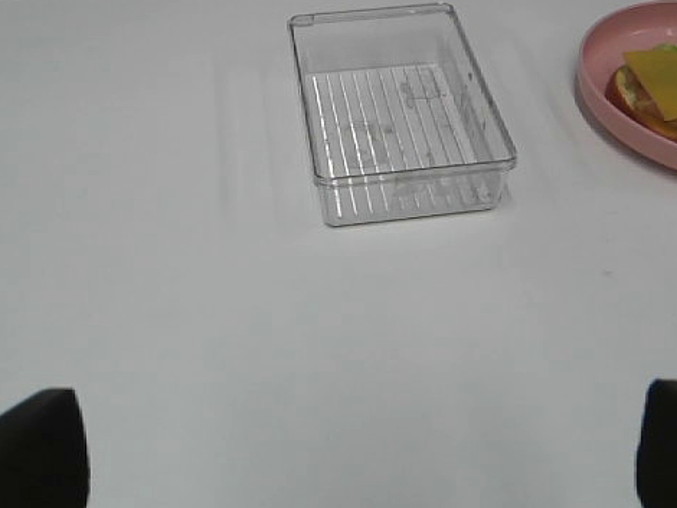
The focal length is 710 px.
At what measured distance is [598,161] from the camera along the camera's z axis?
20.50 inches

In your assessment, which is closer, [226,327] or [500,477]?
[500,477]

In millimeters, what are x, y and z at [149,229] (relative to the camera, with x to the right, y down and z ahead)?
(-127, -16, 482)

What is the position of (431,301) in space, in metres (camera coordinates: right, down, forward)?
(0.058, 0.030, 0.441)

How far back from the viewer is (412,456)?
37.4 cm

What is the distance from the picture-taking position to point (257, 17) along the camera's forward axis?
0.647 m

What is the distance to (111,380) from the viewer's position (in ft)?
1.337

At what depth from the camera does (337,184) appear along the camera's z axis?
44.6 centimetres

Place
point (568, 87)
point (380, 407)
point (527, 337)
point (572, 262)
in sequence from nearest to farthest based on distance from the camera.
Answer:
point (380, 407), point (527, 337), point (572, 262), point (568, 87)

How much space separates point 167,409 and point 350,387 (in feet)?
0.331

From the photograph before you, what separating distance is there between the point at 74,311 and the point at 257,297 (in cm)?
11.0

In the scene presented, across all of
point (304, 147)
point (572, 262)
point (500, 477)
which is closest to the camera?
point (500, 477)

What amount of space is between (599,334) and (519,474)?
0.349 ft

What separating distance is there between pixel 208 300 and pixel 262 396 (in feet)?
0.253

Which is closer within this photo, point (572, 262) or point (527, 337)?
point (527, 337)

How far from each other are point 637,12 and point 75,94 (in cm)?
47.1

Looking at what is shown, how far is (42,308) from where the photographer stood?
17.32 inches

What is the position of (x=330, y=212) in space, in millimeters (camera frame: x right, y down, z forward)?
(-5, -28, 481)

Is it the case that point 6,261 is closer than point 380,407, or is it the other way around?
point 380,407

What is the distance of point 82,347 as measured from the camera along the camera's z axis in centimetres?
42.2

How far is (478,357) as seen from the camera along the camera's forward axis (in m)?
0.413

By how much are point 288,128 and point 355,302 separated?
173 millimetres

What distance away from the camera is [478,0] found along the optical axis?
663 mm
